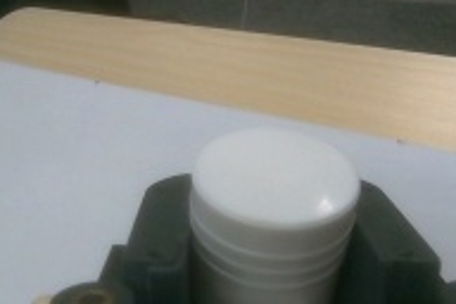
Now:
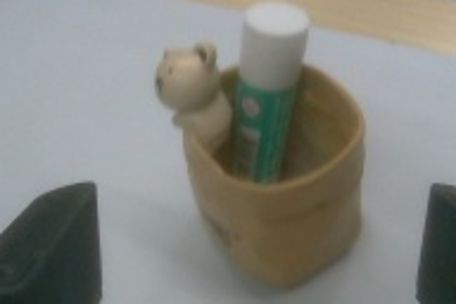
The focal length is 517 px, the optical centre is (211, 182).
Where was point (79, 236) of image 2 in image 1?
on the gripper
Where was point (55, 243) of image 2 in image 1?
on the gripper
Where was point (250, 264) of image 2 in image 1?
out of view
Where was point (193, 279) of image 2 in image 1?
out of view
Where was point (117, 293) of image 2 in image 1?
out of view
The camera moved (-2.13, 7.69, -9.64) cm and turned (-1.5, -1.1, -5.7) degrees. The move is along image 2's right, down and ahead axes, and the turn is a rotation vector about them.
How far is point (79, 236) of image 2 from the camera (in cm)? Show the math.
In image 1: it moves with the camera, so can't triangulate
Depth by eye ≈ 8.7 cm
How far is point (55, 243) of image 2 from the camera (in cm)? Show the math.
In image 1: it moves with the camera, so can't triangulate
Depth by eye ≈ 7.7 cm
